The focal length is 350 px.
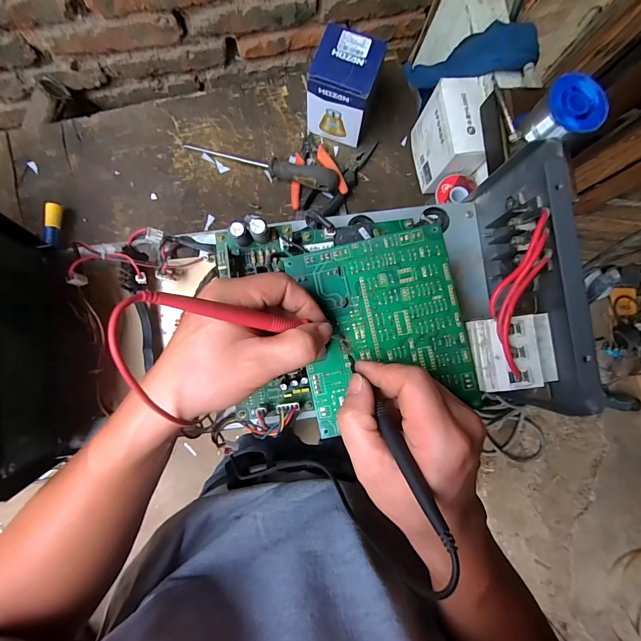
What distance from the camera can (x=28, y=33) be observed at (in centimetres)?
52.4

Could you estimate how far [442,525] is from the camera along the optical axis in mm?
172

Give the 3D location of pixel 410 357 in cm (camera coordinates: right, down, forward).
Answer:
(6.9, 2.9, 26.9)

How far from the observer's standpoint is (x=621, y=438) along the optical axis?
115.1cm

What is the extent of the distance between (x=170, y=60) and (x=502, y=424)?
1.361 metres

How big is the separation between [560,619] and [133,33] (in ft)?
5.837

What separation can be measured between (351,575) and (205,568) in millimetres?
123

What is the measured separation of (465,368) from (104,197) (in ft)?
1.737

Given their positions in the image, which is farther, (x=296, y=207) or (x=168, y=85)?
(x=168, y=85)

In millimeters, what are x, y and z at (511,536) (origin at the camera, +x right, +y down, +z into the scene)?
(628, 708, 1151)

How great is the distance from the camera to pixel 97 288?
1.057ft

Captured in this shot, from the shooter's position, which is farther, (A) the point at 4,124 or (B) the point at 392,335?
(A) the point at 4,124

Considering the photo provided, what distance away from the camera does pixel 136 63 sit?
0.618m

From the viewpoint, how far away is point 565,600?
1.068 meters

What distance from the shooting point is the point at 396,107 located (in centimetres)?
54.1

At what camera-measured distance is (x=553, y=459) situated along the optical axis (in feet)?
3.885

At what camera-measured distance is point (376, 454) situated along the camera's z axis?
0.205m

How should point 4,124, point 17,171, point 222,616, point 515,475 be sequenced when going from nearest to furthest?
point 222,616, point 17,171, point 4,124, point 515,475

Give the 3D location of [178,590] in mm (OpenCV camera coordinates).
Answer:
(-106, 202, 262)

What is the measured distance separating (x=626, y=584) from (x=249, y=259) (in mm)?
1491

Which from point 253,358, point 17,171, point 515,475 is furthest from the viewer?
point 515,475

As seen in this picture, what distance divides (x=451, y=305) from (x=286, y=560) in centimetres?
24.3

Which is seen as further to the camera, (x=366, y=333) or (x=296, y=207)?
(x=296, y=207)
